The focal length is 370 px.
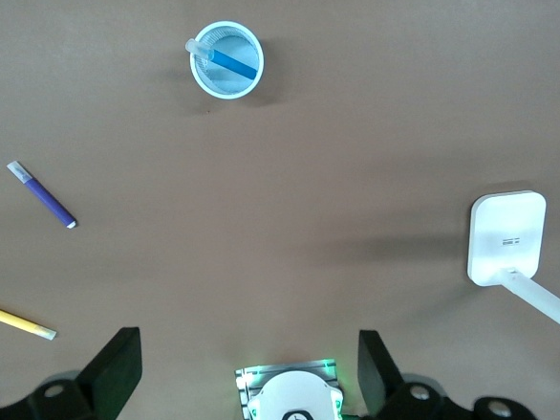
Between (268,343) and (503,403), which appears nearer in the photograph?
(503,403)

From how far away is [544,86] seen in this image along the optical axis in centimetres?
56.6

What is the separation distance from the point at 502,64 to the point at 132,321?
0.753m

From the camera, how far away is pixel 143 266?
643 mm

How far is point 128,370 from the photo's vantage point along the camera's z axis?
0.454 ft

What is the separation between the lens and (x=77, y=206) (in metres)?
0.603

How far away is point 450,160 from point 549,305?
0.832 feet

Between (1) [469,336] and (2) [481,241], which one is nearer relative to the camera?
(2) [481,241]

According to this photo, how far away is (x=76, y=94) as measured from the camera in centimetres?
54.7

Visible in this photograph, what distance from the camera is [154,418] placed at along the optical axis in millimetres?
754

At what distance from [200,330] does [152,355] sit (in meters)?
0.110

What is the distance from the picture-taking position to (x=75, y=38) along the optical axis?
0.523 meters

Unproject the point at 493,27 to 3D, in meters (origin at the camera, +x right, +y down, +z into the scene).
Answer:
(0.314, -0.268, 0.536)

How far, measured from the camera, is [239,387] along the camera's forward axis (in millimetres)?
734

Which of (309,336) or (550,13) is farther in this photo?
(309,336)

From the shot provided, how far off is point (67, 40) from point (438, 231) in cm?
65.5

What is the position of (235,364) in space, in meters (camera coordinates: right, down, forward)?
(-0.086, 0.297, 0.716)

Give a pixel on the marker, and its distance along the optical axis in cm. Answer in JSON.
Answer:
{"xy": [232, 64], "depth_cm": 48.6}
